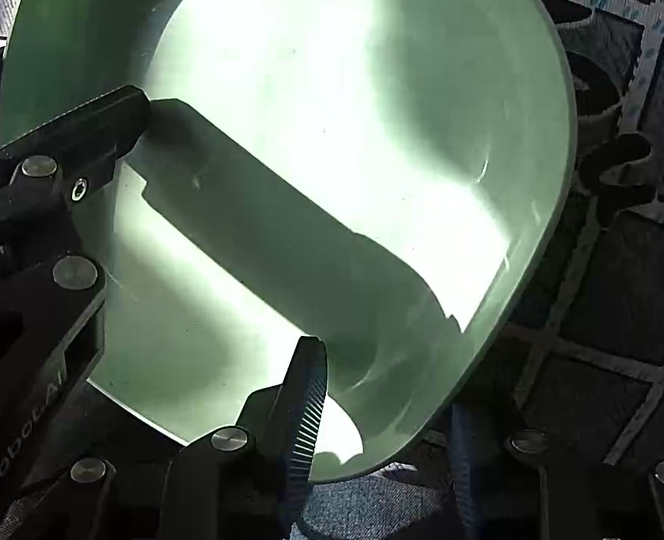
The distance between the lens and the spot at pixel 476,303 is 90 mm.
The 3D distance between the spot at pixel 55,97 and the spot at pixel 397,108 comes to 85 mm.
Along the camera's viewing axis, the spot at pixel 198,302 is 125 mm out.
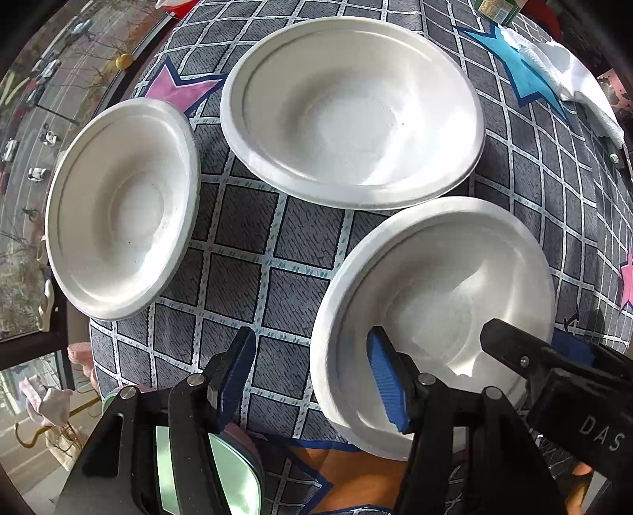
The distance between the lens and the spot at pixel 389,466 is 126 mm.
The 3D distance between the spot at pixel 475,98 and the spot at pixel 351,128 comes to 73 mm.
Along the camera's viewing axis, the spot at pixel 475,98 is 76 mm out.
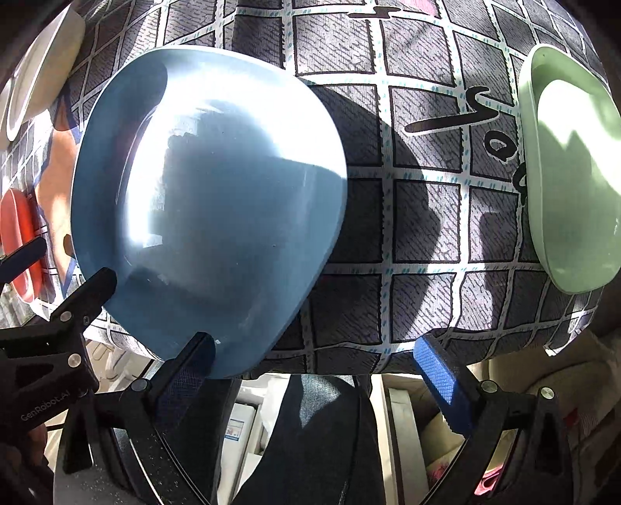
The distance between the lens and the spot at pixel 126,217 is 144 mm.
